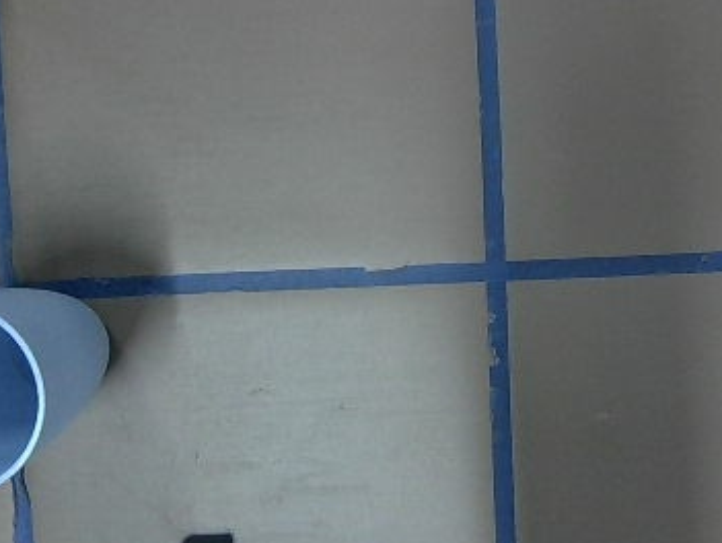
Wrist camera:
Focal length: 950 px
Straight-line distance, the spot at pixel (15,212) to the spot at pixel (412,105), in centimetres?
20.2
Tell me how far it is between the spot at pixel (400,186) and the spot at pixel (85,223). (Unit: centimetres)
15.6
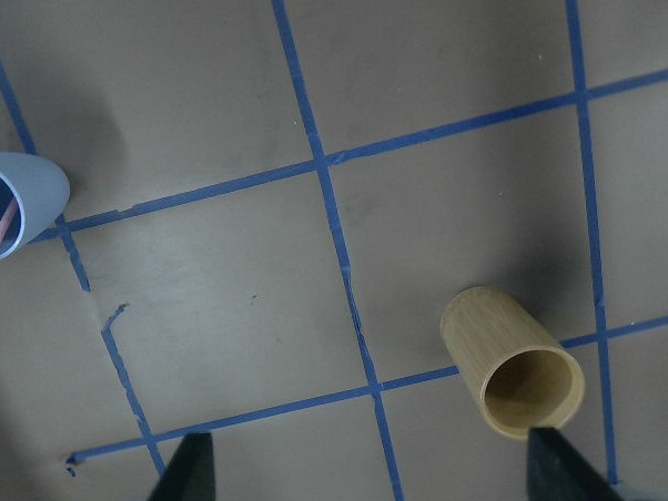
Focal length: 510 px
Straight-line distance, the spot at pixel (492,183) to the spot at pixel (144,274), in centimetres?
33.9
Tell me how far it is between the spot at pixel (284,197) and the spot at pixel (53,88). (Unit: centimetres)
21.8
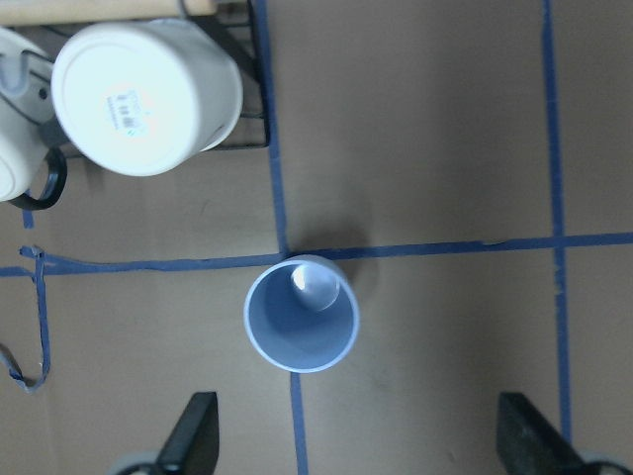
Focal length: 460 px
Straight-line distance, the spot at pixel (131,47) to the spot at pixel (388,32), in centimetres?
20.8
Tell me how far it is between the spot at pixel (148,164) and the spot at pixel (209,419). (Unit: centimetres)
16.0
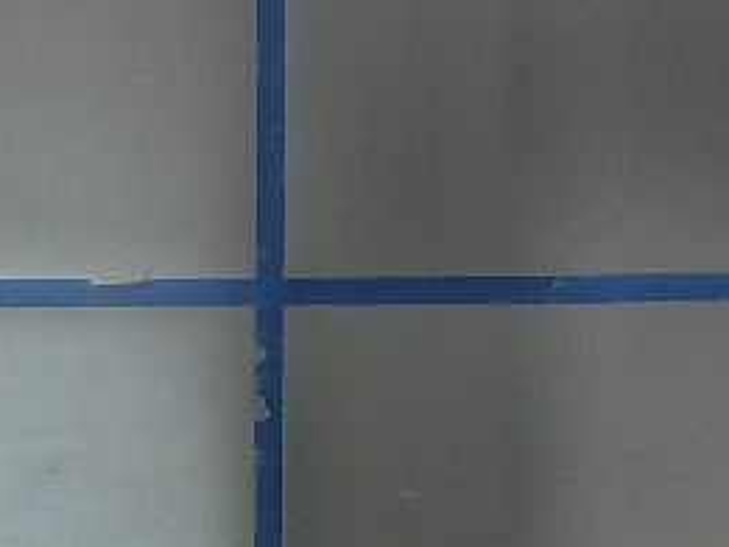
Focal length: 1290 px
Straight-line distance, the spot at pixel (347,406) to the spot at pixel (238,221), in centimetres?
7.7
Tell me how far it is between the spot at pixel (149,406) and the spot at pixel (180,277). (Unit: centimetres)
4.8
